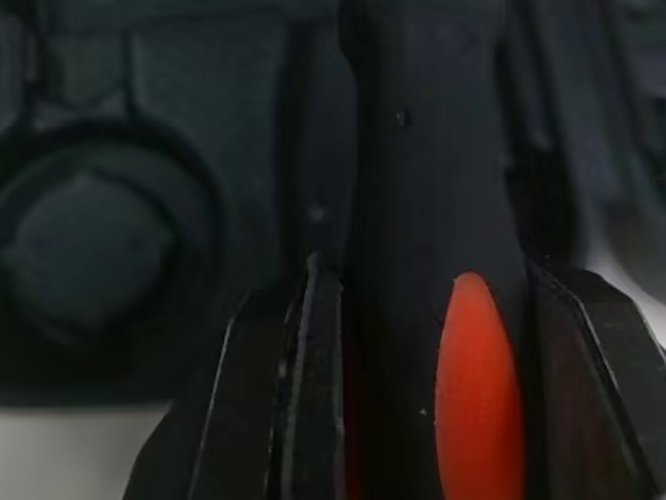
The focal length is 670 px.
Q: Along the viewing direction, how far away is the spot at pixel <279, 204>?
A: 5.5 in
Q: Compare the depth of the spot at pixel <423, 130> and the spot at pixel <233, 186>. Which is farther?
A: the spot at pixel <233, 186>
Q: How far is the spot at pixel <637, 102> from the spot at pixel <233, 204>?
A: 3.6 in
Q: I'd like the distance from the camera to the spot at pixel <637, 102>.
A: 5.6 in
